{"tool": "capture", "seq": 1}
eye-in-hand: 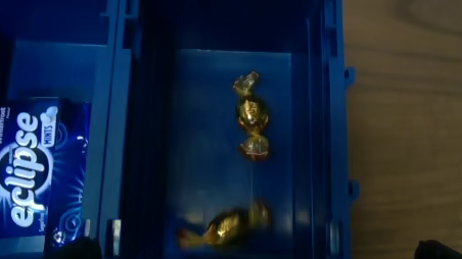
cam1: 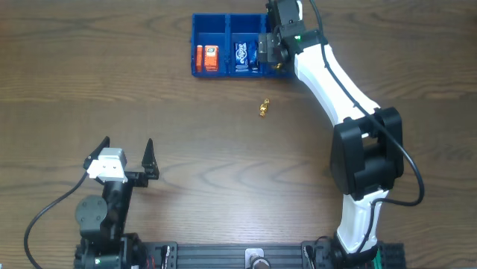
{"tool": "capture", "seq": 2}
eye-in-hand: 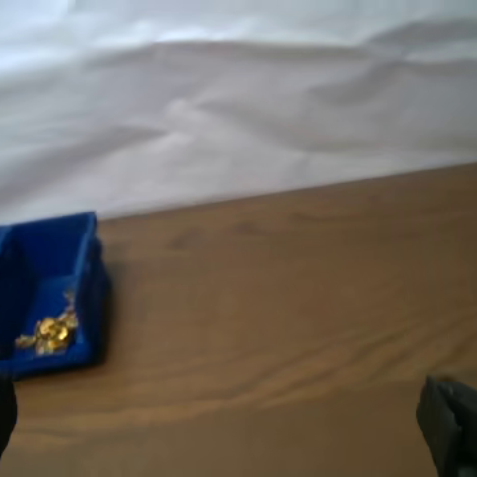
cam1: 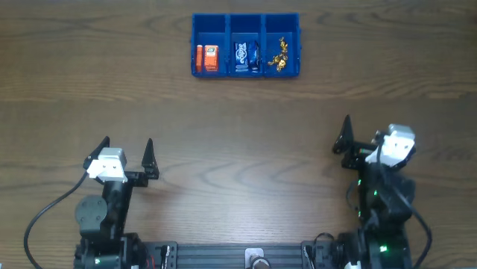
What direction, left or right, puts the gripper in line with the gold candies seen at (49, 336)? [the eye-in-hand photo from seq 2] Left
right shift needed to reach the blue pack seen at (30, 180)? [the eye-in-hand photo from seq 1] No
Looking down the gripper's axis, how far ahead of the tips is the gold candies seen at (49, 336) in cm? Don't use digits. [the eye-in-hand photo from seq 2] Twenty-four centimetres
